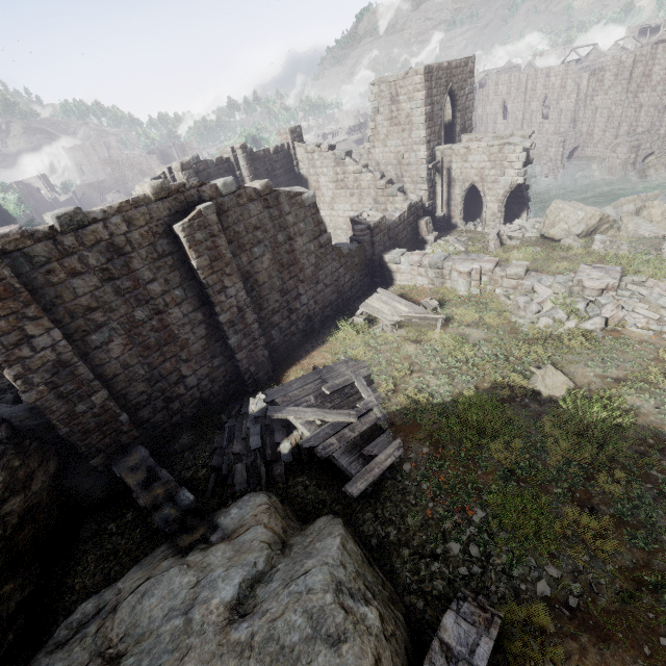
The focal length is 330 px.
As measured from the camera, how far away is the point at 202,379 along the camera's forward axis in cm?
1159

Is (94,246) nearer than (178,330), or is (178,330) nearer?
(94,246)

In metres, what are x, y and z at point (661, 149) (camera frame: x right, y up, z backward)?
(32.38, 18.12, -32.84)

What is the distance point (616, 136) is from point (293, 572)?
50762 millimetres

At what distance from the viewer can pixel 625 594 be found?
5.50 metres

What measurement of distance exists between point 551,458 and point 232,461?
27.5ft

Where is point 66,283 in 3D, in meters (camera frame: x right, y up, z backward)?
(-6.42, 1.19, -8.01)

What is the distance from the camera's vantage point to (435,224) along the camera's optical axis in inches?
952

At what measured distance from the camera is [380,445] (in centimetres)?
916

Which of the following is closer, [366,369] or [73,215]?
[73,215]

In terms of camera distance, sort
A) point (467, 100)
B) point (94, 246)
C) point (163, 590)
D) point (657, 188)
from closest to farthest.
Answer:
point (163, 590) → point (94, 246) → point (467, 100) → point (657, 188)

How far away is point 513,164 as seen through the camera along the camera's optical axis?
19.9m

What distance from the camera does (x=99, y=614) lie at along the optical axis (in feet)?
21.0

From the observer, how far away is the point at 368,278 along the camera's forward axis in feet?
59.4

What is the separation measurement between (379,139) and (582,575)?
26.3m

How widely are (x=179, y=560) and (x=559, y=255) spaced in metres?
19.1

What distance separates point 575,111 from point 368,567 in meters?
53.5

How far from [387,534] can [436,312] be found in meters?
9.59

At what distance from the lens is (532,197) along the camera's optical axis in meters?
37.1

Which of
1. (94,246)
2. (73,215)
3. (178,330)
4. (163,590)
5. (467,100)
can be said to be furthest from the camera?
(467,100)

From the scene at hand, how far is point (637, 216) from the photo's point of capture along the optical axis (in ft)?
60.1

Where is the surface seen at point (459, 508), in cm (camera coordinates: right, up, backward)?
(282, -391, -743)

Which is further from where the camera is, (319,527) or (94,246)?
(94,246)
